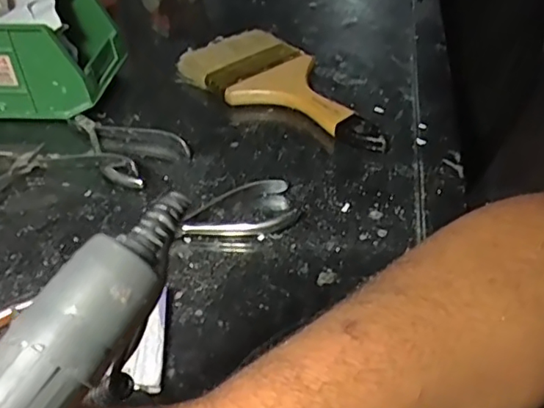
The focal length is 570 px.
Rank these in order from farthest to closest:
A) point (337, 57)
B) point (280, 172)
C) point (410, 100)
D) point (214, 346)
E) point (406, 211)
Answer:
point (337, 57)
point (410, 100)
point (280, 172)
point (406, 211)
point (214, 346)

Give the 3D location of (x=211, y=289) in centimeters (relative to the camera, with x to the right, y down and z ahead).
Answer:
(-3.7, 5.2, 35.1)

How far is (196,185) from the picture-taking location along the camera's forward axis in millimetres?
431

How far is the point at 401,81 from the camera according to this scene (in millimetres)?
532

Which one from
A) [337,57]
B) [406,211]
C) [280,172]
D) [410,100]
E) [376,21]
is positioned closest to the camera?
[406,211]

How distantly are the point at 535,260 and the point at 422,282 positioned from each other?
0.055m

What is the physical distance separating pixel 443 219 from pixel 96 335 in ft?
0.960

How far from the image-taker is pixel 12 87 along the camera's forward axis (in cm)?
50.0

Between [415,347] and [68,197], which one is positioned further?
[68,197]

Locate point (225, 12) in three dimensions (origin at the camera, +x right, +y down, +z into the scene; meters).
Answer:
(-0.064, -0.262, 0.785)

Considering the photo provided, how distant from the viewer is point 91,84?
1.616 ft

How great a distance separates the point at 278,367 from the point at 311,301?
0.420 feet

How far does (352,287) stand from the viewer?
0.350 metres

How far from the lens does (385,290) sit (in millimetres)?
249

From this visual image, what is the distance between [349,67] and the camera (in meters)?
0.566

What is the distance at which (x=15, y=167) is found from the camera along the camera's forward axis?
44.4 centimetres

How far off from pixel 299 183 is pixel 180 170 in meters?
0.093

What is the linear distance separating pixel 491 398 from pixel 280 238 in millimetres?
172

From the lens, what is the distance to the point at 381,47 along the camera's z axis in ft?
1.955

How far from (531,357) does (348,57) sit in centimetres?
39.6

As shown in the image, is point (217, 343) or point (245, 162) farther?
point (245, 162)

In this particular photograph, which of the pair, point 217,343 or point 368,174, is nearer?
point 217,343

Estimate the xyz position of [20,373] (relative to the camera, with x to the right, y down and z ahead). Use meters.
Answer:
(-0.062, 0.042, 0.143)
